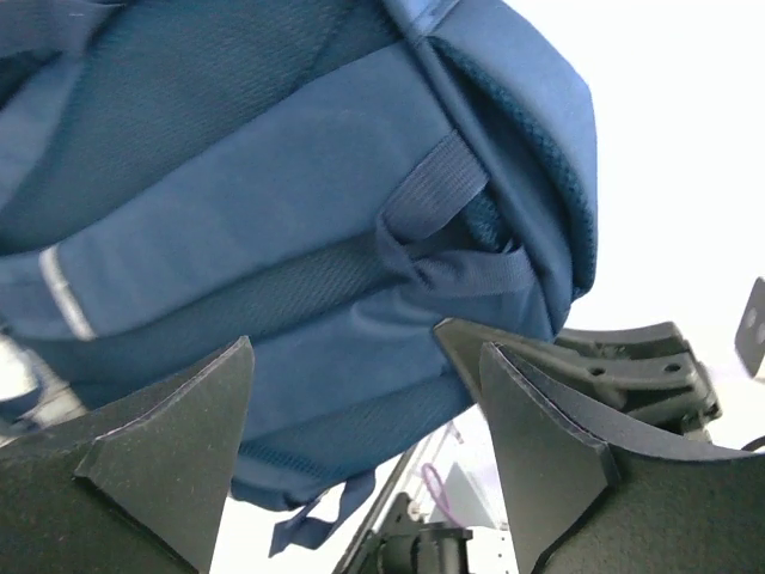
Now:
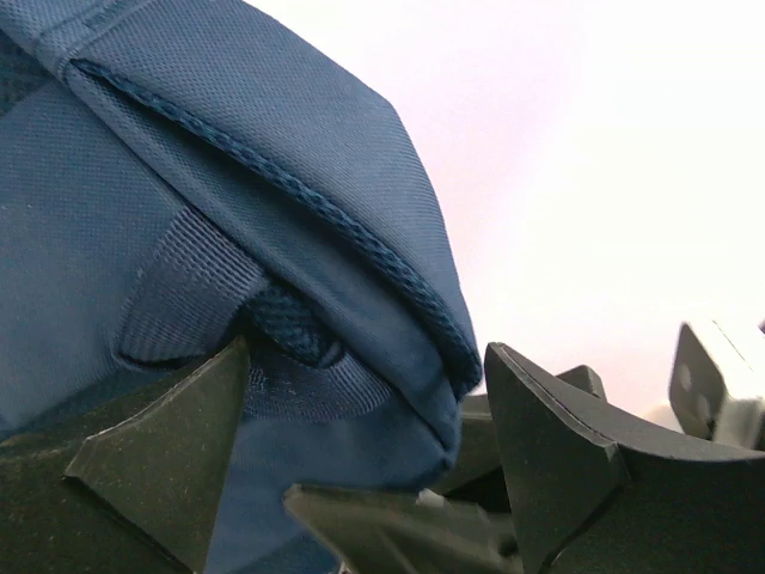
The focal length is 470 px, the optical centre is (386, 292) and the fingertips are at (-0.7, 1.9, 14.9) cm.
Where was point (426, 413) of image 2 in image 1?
[551, 299]
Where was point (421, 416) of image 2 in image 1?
[547, 300]
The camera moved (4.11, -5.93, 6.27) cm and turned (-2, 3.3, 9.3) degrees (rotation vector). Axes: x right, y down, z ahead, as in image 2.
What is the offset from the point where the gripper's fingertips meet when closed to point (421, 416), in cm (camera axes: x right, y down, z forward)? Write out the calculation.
Match in image 1: (547, 300)
Lens distortion: small
Corrected for the turn = (547, 300) rotated by (2, -3.3, -9.3) degrees = (515, 260)
Shift in y = 260 - 416 = -156 px
Pixels from centre = 260 - 292 = -32 px
Depth = (focal length * move down - pixels from centre * move ahead) / shift = (470 * (-5.93) - (-32) * 6.27) / (-156) = (-2787.1 - (-200.64)) / (-156) = -2586.46 / (-156) = 16.6 cm
Right of the camera = (x - centre x) * depth / focal length = (421 - 386) * 16.6 / 470 = 1.2 cm
Down from the camera = (y - centre y) * depth / focal length = (416 - 292) * 16.6 / 470 = 4.4 cm
Offset = (right, down, depth) - fingertips = (1.2, 4.4, 16.6) - (-0.7, 1.9, 14.9) = (1.9, 2.5, 1.7) cm
If I closed now, would that point be between the fingertips? no
